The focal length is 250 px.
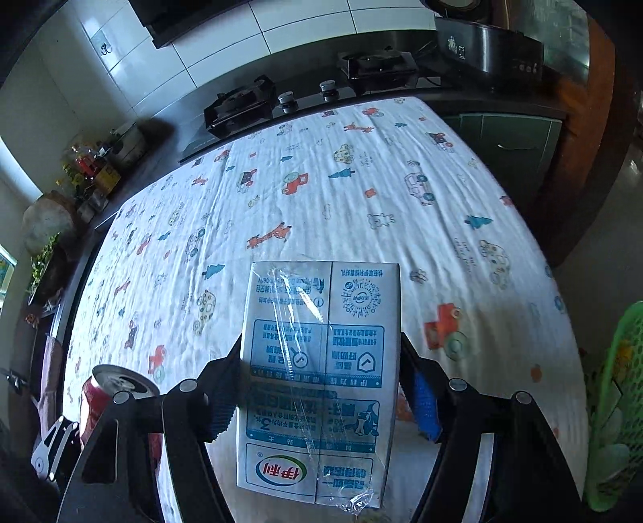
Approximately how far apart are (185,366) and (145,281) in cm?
17.1

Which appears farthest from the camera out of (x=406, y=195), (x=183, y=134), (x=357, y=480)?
(x=183, y=134)

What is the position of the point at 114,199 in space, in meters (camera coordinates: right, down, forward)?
(-0.738, -0.266, 0.627)

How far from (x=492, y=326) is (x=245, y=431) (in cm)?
18.0

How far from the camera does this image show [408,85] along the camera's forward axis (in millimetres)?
479

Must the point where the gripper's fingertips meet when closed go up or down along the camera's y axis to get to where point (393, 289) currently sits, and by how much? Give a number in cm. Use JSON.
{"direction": "up", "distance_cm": 3.0}

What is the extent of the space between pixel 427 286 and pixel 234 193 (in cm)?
28.2

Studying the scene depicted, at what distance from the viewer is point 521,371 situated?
5.10 inches

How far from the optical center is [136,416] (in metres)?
0.054

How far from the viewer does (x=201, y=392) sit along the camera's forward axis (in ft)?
0.231

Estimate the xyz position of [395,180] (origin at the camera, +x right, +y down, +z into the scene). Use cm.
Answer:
(8.5, -10.5, 25.8)

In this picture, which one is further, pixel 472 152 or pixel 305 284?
pixel 472 152

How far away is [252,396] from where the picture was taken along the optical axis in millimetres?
88

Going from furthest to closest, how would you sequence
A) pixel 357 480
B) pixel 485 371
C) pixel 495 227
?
1. pixel 495 227
2. pixel 485 371
3. pixel 357 480

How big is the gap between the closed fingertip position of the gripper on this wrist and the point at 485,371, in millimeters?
125

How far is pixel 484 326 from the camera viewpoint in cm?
15.7

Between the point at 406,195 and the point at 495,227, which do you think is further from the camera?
the point at 406,195

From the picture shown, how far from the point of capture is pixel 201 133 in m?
0.599

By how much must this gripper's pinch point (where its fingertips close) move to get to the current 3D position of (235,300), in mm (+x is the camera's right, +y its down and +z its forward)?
(-84, -10, 103)

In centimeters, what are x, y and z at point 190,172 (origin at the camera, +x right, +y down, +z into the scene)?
(-27.0, -21.1, 43.4)

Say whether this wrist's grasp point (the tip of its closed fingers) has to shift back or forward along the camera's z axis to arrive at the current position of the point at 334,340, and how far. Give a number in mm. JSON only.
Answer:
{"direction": "back", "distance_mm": 40}

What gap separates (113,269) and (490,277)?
1.873 ft

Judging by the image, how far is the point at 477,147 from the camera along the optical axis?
0.469m

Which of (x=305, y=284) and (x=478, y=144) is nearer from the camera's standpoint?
(x=305, y=284)

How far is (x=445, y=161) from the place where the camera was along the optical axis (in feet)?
0.837

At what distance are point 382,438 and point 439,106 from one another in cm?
58.2

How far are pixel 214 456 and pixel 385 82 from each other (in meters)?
0.800
